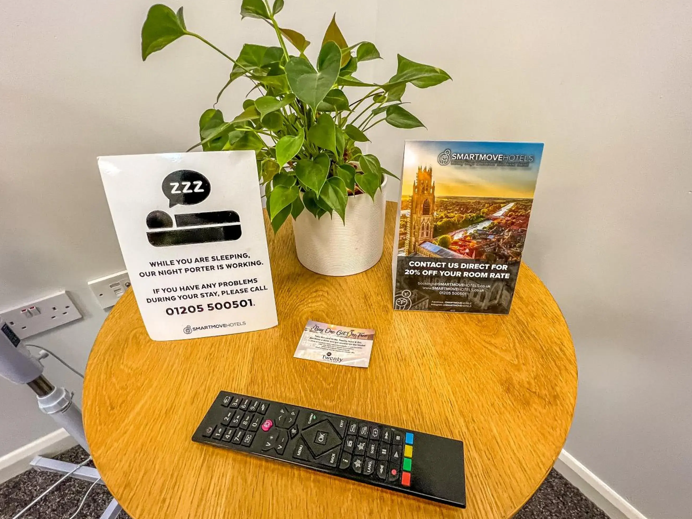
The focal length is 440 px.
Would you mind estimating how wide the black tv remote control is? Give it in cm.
The black tv remote control: about 5.4 cm.
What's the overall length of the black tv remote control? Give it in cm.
Around 24.2 cm, longest side.
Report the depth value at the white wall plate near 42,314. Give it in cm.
Roughly 74.4 cm.
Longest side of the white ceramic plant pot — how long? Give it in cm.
It measures roughly 12.6 cm.
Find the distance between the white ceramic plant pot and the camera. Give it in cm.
It's 57.8 cm away.
